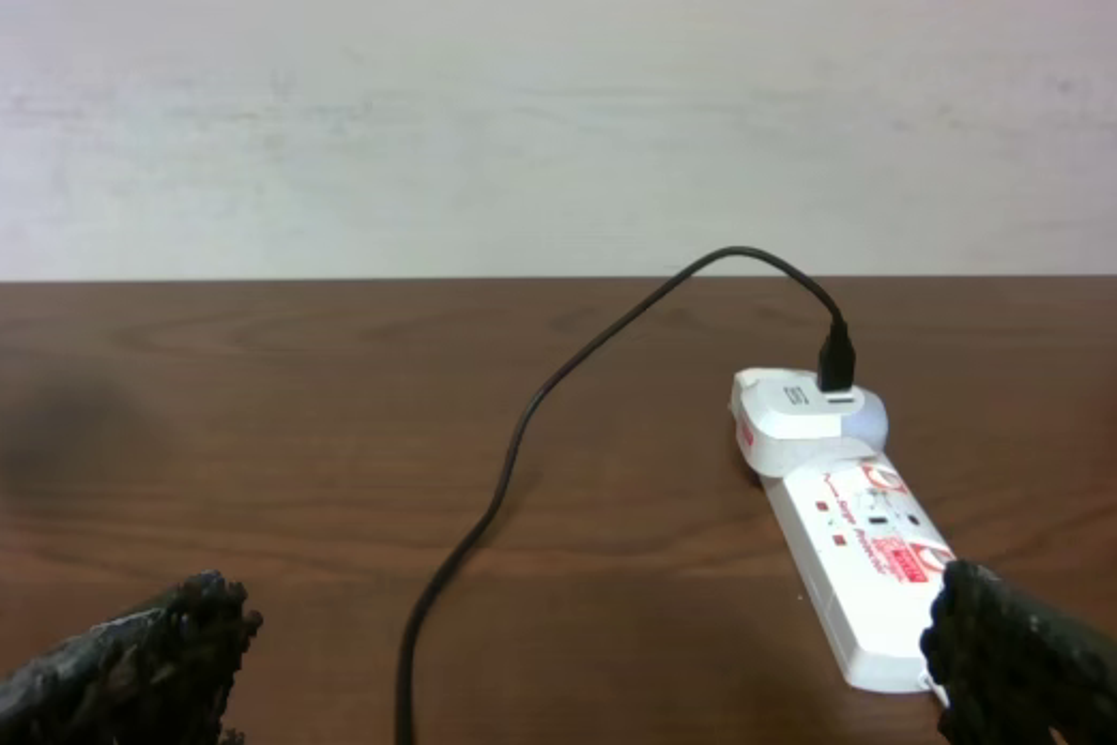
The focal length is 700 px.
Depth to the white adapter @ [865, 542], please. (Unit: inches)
about 12 inches
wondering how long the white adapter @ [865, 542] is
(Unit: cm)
about 16 centimetres
